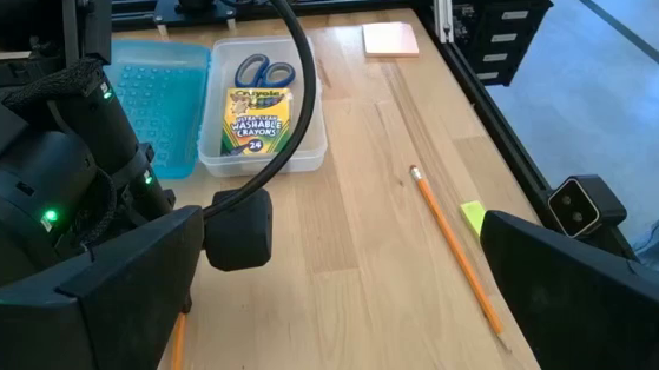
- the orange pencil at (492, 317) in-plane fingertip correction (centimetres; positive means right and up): (14, -17)
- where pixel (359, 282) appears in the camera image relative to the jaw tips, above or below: below
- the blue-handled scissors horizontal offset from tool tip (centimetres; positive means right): -8
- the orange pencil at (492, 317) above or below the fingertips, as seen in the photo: below
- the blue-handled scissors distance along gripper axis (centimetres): 42
